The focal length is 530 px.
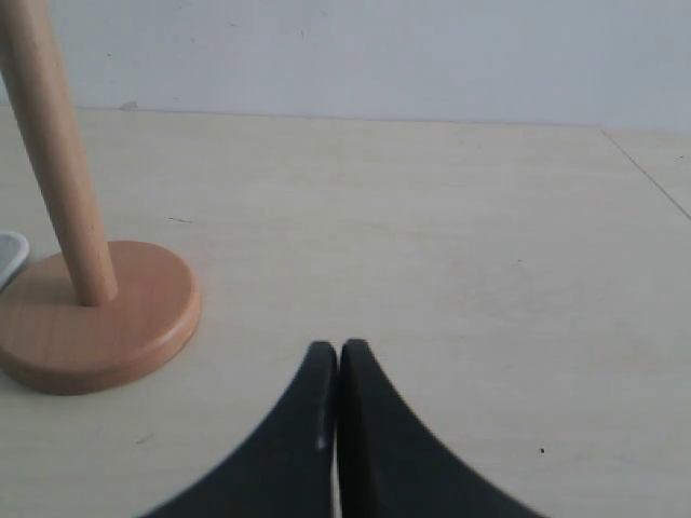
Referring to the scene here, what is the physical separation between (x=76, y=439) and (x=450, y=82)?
53.4 cm

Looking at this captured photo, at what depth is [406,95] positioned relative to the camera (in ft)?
2.134

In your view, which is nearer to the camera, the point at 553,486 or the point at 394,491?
the point at 394,491

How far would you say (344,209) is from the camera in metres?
0.491

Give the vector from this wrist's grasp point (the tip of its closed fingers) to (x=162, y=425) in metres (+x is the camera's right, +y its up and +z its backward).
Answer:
(-0.100, -0.073, -0.177)

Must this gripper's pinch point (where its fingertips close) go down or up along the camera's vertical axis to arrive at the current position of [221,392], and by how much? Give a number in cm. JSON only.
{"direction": "down", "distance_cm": 6.1}

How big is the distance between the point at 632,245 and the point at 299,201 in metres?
0.296

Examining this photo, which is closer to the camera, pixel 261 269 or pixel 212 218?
pixel 261 269

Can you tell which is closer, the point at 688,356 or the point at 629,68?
the point at 688,356

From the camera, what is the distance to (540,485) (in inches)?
10.92

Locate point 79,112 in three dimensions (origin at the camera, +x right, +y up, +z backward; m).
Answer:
(-0.318, 0.149, -0.647)

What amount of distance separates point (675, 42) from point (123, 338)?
2.151ft

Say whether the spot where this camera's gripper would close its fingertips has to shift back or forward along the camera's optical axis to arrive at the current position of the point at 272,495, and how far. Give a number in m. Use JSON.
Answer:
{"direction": "back", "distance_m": 0.058}

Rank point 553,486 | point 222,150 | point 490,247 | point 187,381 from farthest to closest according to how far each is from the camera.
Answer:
point 222,150
point 490,247
point 187,381
point 553,486

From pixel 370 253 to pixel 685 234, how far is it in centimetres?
29.0

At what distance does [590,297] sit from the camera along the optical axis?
0.404m

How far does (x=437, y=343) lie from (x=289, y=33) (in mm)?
410

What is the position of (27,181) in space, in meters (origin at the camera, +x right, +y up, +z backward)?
(-0.298, 0.052, -0.506)

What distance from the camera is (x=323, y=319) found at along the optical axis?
1.213 feet

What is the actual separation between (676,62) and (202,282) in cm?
59.8

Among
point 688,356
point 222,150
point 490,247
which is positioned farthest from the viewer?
point 222,150

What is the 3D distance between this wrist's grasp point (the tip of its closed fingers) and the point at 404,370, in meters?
0.225

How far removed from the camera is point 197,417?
302mm

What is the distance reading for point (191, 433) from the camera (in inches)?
11.56

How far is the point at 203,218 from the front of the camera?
18.47 inches

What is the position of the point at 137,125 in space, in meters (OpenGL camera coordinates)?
(-0.239, 0.129, -0.622)

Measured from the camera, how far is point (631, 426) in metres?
0.310
